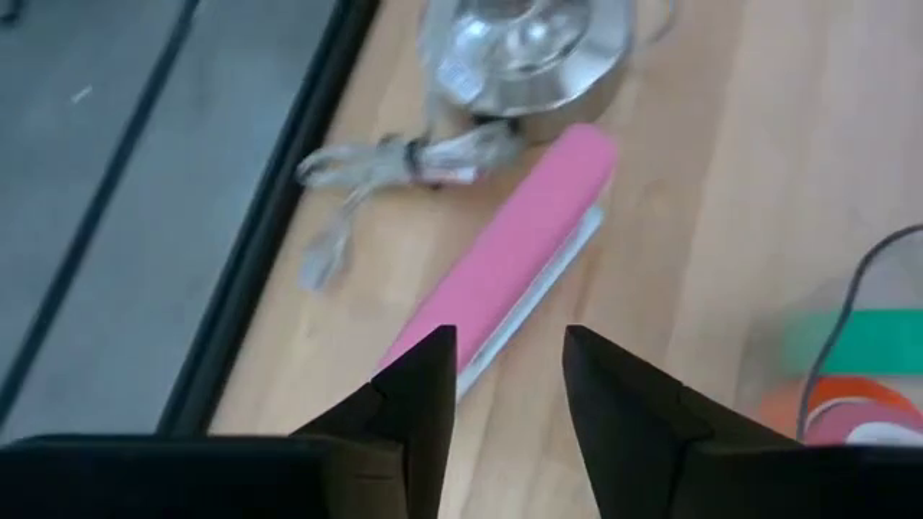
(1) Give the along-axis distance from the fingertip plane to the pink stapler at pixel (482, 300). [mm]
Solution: About 87 millimeters.
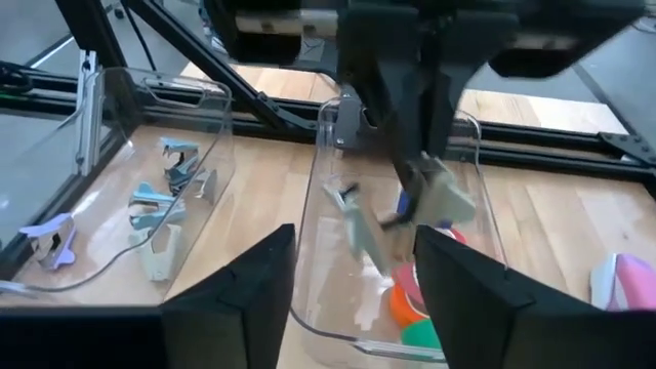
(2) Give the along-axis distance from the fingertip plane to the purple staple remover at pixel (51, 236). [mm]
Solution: About 182 millimeters.
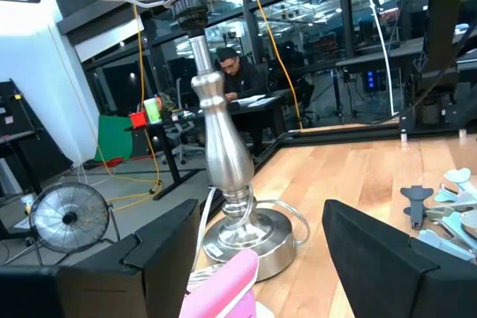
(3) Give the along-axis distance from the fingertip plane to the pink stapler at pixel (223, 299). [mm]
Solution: About 92 millimeters.
